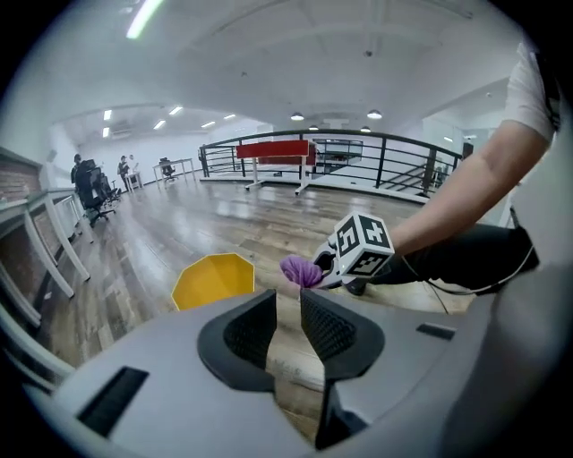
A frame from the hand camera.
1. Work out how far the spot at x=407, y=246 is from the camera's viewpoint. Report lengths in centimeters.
19.0 cm
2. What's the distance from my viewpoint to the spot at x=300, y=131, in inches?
82.0 in
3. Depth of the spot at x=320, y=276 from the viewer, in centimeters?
26.8 cm
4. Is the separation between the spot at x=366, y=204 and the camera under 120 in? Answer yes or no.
Yes
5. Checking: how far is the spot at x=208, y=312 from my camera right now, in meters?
0.066 m
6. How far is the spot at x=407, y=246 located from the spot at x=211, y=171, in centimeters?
418.7 cm
